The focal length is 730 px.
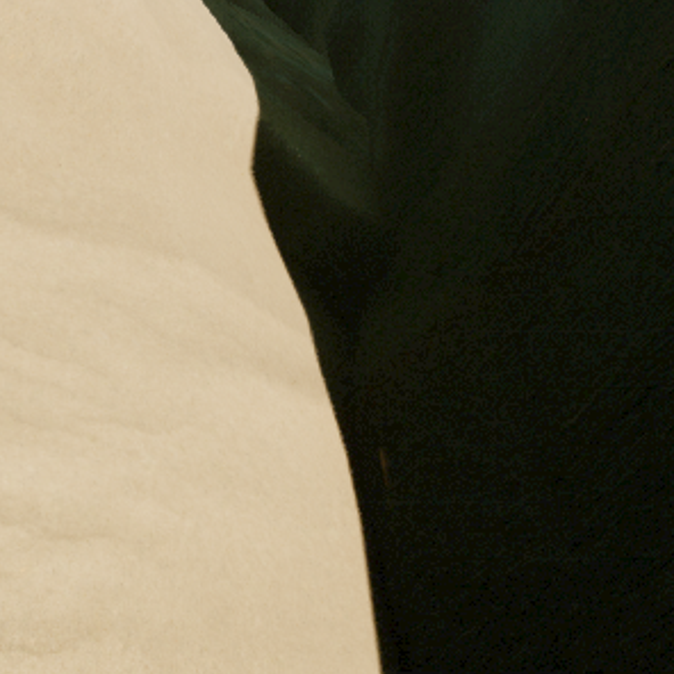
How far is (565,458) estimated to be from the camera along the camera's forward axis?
99.3 inches

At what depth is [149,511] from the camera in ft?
6.64

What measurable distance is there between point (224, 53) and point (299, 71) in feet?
9.57

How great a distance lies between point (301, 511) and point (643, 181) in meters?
1.58

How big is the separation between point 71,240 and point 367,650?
1.72m

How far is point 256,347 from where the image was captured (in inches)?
115

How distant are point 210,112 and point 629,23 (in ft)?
6.22

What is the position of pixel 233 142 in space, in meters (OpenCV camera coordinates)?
(-0.56, -1.04, 3.76)

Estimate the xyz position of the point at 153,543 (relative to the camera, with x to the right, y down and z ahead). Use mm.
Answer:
(-511, 557, 1980)

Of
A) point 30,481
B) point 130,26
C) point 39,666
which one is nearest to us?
point 39,666

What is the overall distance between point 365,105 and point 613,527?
12.8 ft

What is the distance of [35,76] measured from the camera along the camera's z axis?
273cm

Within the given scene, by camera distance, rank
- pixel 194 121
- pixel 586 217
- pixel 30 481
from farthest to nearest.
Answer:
1. pixel 194 121
2. pixel 586 217
3. pixel 30 481

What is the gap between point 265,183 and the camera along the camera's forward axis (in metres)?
3.81

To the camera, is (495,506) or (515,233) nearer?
(495,506)

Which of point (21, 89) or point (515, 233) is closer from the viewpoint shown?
point (21, 89)

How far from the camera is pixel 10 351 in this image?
6.50 ft

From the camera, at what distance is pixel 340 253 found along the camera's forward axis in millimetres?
3888

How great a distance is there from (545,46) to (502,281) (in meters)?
0.98

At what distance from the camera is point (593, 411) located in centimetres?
250

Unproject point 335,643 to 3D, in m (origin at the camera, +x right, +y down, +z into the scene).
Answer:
(-0.03, 0.96, 2.44)

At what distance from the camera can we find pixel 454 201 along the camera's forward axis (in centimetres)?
359

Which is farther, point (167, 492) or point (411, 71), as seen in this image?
point (411, 71)
